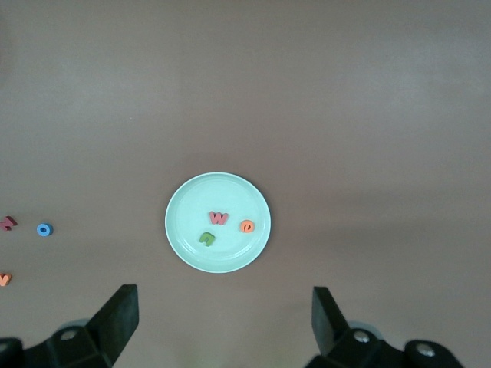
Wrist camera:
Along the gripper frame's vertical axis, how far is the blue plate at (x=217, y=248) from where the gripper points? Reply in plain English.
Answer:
The up/down offset of the blue plate at (x=217, y=248) from the tool axis, in the gripper's frame, is 115 mm down.
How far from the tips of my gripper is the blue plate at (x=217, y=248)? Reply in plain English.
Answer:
Measured from the fingertips, the blue plate at (x=217, y=248) is 433 mm away.
